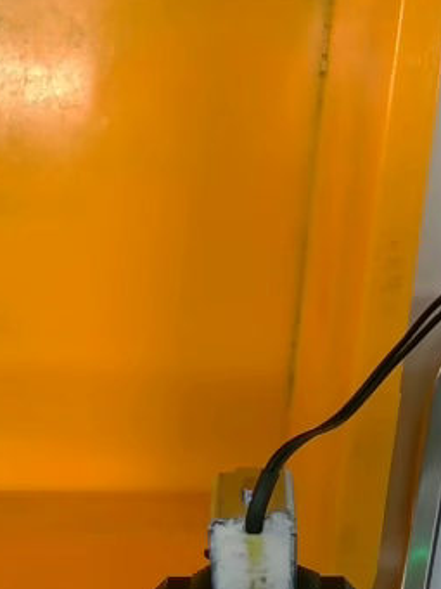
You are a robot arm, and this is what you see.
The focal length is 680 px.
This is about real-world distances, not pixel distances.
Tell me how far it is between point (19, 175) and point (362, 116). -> approx 125 millimetres
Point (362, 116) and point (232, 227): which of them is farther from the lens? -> Point (232, 227) is the more distant one.
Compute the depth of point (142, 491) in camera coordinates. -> The depth is 286 millimetres.
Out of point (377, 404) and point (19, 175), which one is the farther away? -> The farther one is point (19, 175).
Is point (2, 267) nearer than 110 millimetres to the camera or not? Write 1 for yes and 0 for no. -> 0
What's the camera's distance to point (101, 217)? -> It's 257 millimetres away.
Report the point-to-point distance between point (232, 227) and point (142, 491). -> They're about 116 millimetres apart.
